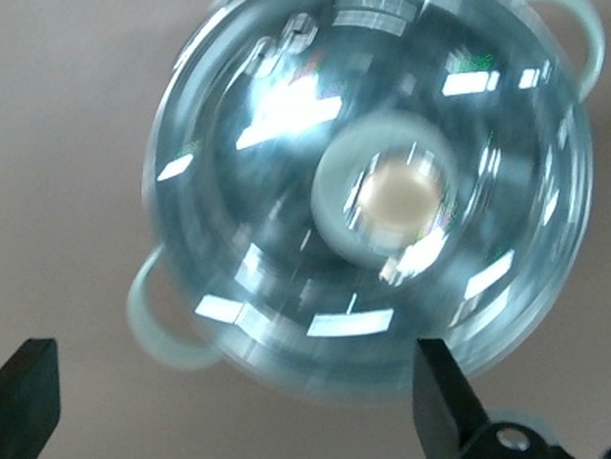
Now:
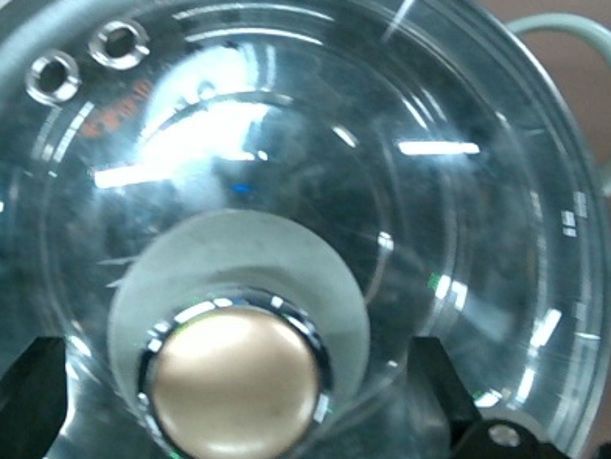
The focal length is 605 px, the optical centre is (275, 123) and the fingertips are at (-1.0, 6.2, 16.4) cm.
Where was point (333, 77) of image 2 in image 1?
[409, 37]
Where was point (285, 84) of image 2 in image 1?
[382, 46]
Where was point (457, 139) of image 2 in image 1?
[490, 67]
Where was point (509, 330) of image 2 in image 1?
[534, 176]
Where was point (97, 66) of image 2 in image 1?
[291, 42]
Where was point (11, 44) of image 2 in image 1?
[226, 37]
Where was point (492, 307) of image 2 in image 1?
[522, 165]
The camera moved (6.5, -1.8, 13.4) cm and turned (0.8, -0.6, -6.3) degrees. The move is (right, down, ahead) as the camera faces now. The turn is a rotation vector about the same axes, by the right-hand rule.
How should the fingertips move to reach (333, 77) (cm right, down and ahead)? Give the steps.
Same point in image 1: (409, 37)
Lens distortion: small
With the camera's turn undone = (409, 37) rotated by (-0.8, 0.6, 6.3) degrees = (424, 61)
Parallax in x = 424 - 333 = 91 px
Pixels from centre = 424 - 275 = 149 px
Depth = (focal length * move right - pixels from centre * move ahead) / parallax = (605 * 6.5 - 149 * 13.4) / 91 = (3932.5 - 1996.6) / 91 = 1935.9 / 91 = 21.3 cm
Right of the camera = (x - centre x) * depth / focal length = (333 - 275) * 21.3 / 605 = 2.0 cm
Down from the camera = (y - centre y) * depth / focal length = (77 - 123) * 21.3 / 605 = -1.6 cm
From the fingertips = (right, down, depth) - fingertips = (2.0, -1.6, 21.3) - (-1.0, 6.2, 16.4) = (3.0, -7.8, 4.9) cm
Between the fingers? no
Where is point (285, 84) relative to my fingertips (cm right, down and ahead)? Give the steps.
Same point in image 1: (382, 46)
Lens distortion: small
With the camera's turn undone = (382, 46) rotated by (-0.8, 0.6, 6.3) degrees = (396, 67)
Parallax in x = 396 - 285 = 111 px
Pixels from centre = 396 - 275 = 121 px
Depth = (focal length * move right - pixels from centre * move ahead) / parallax = (605 * 6.5 - 121 * 13.4) / 111 = (3932.5 - 1621.4) / 111 = 2311.1 / 111 = 20.8 cm
Right of the camera = (x - centre x) * depth / focal length = (285 - 275) * 20.8 / 605 = 0.3 cm
Down from the camera = (y - centre y) * depth / focal length = (84 - 123) * 20.8 / 605 = -1.3 cm
From the fingertips = (right, down, depth) - fingertips = (0.3, -1.3, 20.8) - (-1.0, 6.2, 16.4) = (1.3, -7.5, 4.4) cm
Between the fingers? no
